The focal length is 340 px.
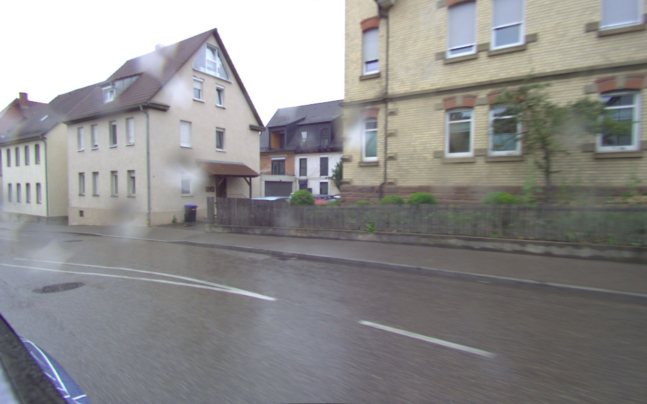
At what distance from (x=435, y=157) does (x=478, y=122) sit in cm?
153

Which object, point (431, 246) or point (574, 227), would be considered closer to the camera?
point (574, 227)

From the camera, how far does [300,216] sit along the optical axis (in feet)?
38.9

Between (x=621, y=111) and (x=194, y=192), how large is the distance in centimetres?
2027

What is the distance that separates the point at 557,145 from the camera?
780 cm

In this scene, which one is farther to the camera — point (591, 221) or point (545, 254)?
point (545, 254)

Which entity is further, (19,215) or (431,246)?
(19,215)

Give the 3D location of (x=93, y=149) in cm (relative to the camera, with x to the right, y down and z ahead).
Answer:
(-1499, -334, 2245)

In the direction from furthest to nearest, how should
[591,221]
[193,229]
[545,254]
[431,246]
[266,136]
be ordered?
[266,136]
[193,229]
[431,246]
[545,254]
[591,221]

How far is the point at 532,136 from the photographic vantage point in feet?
25.7

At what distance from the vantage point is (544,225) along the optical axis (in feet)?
24.0

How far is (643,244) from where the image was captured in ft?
19.9

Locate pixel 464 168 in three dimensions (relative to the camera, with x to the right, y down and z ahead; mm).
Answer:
(4437, -964, 10246)

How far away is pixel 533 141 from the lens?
30.5ft

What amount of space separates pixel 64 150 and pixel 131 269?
14.0 meters

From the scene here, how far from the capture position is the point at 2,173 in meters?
36.4

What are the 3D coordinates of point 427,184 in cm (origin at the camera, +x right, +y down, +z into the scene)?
(351, -52, 1082)

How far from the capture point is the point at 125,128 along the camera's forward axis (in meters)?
20.1

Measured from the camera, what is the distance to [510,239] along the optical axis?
24.7 ft

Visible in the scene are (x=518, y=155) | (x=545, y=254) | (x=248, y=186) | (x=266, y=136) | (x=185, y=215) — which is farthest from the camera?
(x=266, y=136)

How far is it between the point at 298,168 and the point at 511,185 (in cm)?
2832

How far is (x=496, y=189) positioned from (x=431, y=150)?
2.23 m

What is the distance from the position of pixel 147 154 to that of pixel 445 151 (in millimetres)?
15825
